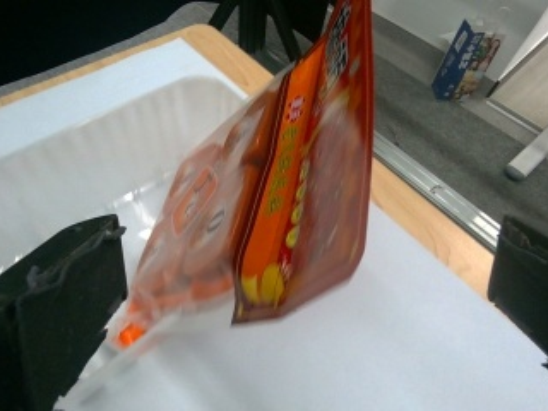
Tell me which of the spot at (379, 28) and the spot at (77, 48) is more distant from the lens.
the spot at (379, 28)
Tell me which of the spot at (178, 312) and the spot at (331, 331) is more distant from the lens.
the spot at (331, 331)
Tell me which of the spot at (122, 28) and the spot at (208, 386) is more distant from the lens.
the spot at (122, 28)
The spot at (139, 220) — depth?
328 millimetres
